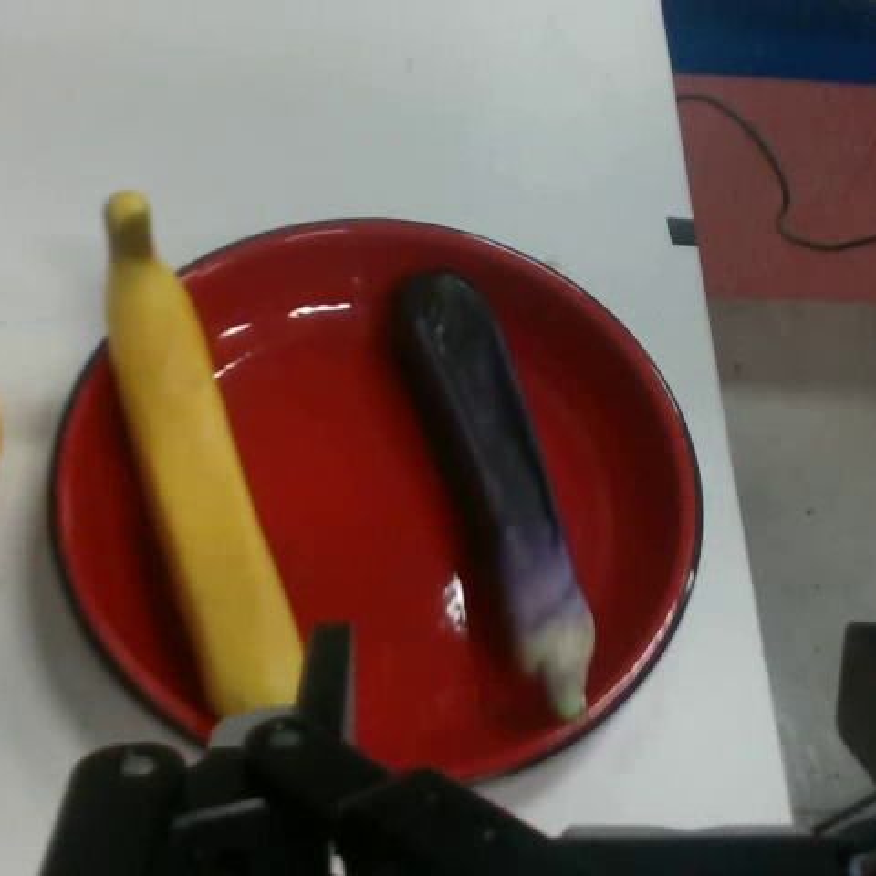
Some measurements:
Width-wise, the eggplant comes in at 0.04 m.
